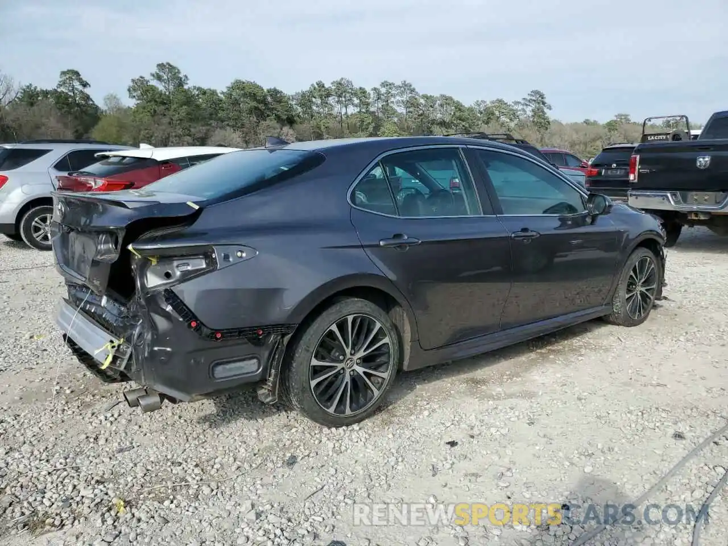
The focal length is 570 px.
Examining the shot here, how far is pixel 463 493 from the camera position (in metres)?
2.74

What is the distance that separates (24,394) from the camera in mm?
3777

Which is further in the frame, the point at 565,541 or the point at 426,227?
the point at 426,227

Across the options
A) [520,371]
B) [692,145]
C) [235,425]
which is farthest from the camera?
[692,145]

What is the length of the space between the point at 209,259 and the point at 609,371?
302cm

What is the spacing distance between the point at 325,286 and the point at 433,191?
111cm

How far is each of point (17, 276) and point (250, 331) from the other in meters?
5.72

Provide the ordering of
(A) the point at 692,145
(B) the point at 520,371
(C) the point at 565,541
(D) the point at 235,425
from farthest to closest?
(A) the point at 692,145, (B) the point at 520,371, (D) the point at 235,425, (C) the point at 565,541

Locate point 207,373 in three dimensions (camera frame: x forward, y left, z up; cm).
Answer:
(276, 75, -48)

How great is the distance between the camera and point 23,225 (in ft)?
29.2

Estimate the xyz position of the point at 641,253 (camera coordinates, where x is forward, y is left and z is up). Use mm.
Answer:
(5023, -2423, 167)

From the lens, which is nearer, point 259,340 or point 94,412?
point 259,340

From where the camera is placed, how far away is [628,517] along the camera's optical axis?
8.41 ft

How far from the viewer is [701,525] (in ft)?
8.19

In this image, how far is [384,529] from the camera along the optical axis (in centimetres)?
250

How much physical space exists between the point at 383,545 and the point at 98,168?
7766mm

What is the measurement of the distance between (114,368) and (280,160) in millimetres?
1475

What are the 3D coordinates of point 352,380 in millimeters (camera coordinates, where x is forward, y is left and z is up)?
(3318, 64, -619)

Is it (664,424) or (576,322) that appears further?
(576,322)

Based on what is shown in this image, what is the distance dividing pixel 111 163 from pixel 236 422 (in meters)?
6.52

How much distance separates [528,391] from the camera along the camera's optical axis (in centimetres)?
385

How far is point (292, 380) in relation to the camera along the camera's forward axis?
9.98 ft

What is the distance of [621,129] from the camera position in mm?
46938
